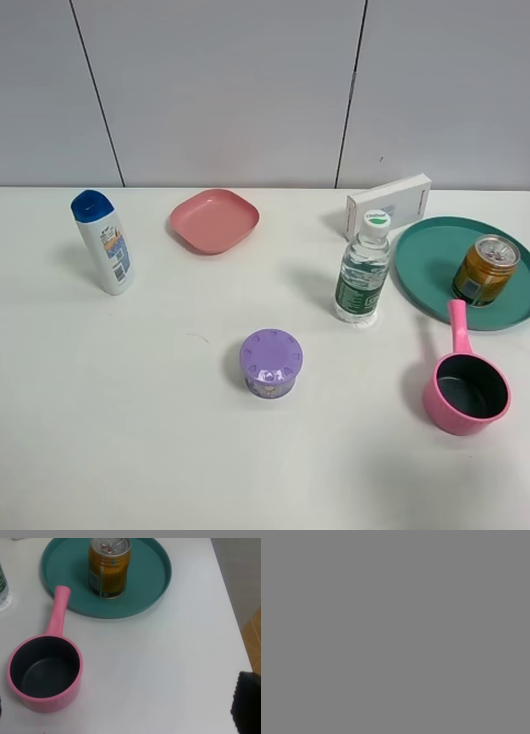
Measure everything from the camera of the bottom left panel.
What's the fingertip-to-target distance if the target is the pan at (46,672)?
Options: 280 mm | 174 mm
280 mm

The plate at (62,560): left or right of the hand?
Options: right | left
left

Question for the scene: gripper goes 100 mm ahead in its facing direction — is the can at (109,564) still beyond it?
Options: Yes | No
Yes

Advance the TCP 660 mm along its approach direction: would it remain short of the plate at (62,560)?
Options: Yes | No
No

